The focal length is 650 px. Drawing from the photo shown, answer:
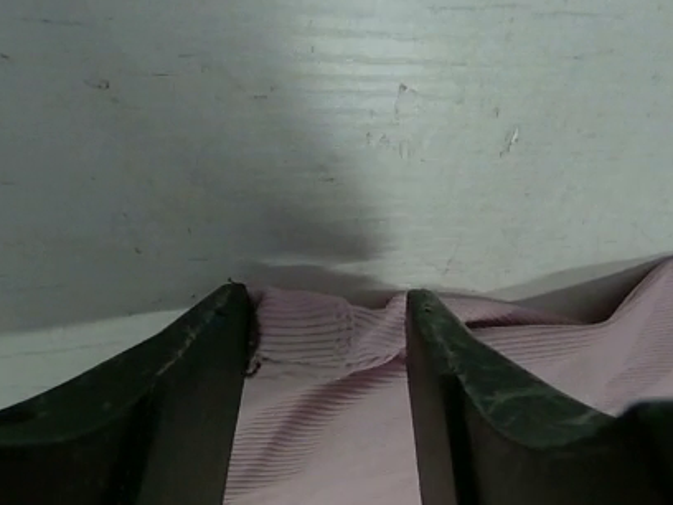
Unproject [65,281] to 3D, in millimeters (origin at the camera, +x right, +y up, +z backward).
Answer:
(-58, -6, -138)

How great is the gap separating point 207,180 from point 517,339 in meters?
0.104

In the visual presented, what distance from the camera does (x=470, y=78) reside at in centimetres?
13.9

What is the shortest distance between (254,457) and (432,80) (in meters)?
0.117

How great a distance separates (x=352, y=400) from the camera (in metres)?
0.186

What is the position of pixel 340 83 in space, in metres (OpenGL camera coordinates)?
(0.001, 0.034, -0.131)

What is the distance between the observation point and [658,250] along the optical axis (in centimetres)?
19.6

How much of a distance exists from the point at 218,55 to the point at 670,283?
15.6 cm

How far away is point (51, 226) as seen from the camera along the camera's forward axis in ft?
0.426

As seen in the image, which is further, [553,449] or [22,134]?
[22,134]

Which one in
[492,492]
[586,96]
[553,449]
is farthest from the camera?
[586,96]

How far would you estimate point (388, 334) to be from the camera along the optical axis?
0.170 meters

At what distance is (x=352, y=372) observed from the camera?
0.578 feet

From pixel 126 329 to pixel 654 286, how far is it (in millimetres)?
154

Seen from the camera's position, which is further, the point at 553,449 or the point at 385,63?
the point at 385,63

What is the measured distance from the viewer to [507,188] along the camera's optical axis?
0.531 ft

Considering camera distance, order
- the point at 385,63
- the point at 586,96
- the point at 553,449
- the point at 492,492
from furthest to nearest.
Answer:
1. the point at 586,96
2. the point at 385,63
3. the point at 492,492
4. the point at 553,449

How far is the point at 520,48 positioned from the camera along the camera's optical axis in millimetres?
139

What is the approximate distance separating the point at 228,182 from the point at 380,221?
0.039 m

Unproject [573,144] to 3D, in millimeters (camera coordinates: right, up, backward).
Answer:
(59, 27, -160)

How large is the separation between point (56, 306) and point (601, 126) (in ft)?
0.443

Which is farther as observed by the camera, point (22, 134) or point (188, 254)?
point (188, 254)

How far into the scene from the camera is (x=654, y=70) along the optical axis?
0.504 ft
